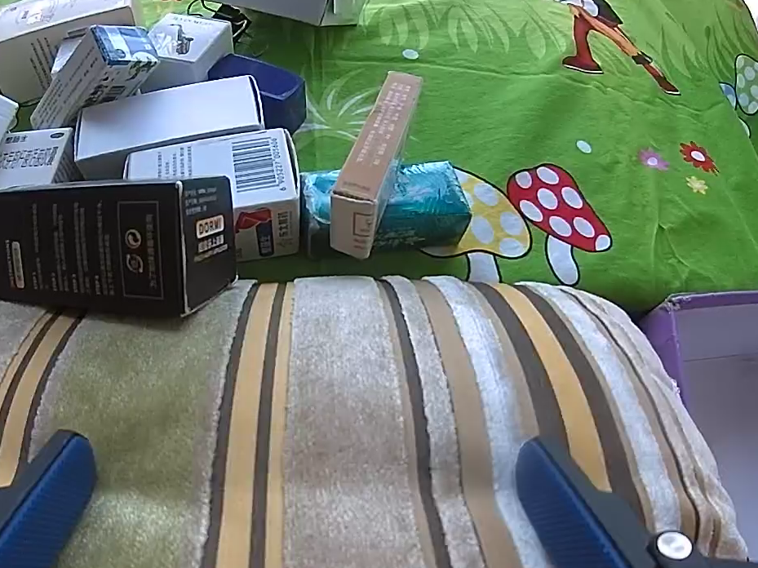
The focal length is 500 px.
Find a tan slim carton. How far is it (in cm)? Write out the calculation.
Position in the image: (374, 153)
Edge pixels: (349, 155), (397, 170)
Apparent size = √((397 - 349)² + (170 - 155)²) = 50 px
Real size ≈ 1.8 cm
Distance from the camera = focal length · real size / apparent size = 500 · 1.8 / 50 = 18.0 cm
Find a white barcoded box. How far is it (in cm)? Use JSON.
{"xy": [249, 181], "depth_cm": 18.9}
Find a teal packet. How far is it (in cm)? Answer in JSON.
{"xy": [422, 206], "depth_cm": 20.2}
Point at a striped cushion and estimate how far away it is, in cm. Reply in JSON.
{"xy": [298, 515], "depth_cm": 9.4}
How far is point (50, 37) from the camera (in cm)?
23.5
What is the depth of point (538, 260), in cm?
22.1
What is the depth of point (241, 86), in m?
0.213
